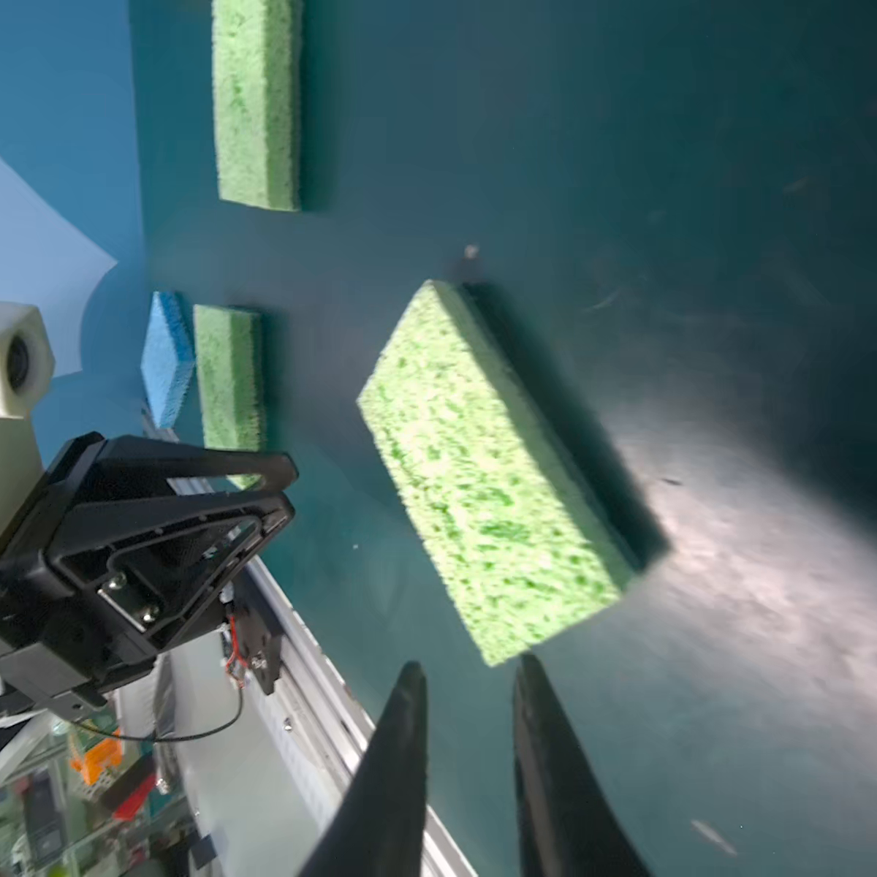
### In a nearest-first ordering of the blue sponge @ [166, 363] and the green sponge @ [527, 555] by distance from the camera, would placing the green sponge @ [527, 555] first be correct or wrong?
correct

### Should the operator aim the camera further left or right to frame the blue sponge @ [166, 363] in the middle?
left

### If an outpainting tool extended the scene outward past the green sponge @ [527, 555], away from the blue sponge @ [166, 363], which border would grow, right or left?
right

